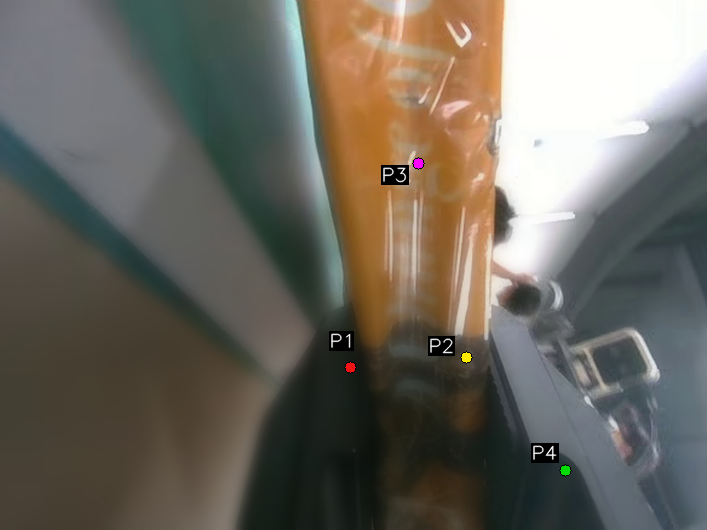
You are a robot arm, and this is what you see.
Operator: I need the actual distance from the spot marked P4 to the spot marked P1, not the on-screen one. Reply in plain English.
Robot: About 1.2 inches.
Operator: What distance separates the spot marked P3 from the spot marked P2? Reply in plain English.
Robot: Best guess: 1.1 inches.
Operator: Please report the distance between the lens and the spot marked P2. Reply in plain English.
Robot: 2.5 inches.
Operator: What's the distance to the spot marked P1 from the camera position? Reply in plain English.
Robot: 2.6 inches, roughly.
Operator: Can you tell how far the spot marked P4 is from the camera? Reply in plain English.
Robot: Depth: 2.3 inches.
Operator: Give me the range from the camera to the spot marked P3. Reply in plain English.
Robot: Roughly 2.4 inches from the viewpoint.
